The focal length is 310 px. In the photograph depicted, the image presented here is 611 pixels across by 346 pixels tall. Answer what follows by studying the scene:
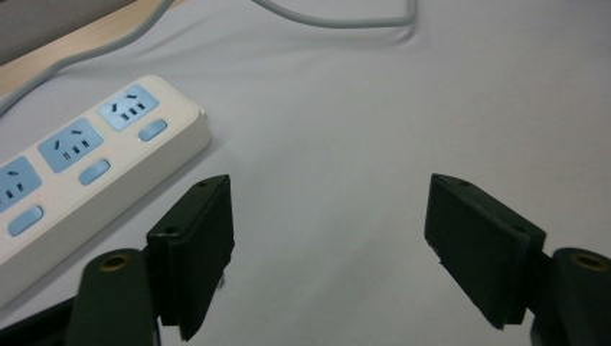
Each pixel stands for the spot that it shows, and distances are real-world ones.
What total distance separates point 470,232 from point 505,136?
0.554ft

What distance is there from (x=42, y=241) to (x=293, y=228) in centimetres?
13.8

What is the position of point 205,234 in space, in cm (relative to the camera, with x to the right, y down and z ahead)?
(-2.5, 1.5, 7.7)

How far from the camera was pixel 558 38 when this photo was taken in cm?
27.1

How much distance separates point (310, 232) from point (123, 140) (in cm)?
13.3

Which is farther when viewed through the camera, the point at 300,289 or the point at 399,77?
the point at 399,77

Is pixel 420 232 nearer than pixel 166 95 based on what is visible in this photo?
Yes

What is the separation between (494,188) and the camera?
19.2cm

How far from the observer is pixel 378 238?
180 mm

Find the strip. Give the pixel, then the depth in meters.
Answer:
(87,166), 0.190 meters

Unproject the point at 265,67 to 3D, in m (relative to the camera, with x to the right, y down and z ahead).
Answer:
(-0.035, -0.093, 0.272)

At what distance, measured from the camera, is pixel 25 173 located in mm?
190

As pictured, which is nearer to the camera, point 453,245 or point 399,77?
point 453,245

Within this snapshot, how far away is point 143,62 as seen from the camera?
292 mm

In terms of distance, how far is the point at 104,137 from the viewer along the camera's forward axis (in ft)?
0.659

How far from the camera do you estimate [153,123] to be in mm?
204

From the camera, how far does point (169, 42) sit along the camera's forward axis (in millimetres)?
306

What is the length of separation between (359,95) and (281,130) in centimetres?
6.7
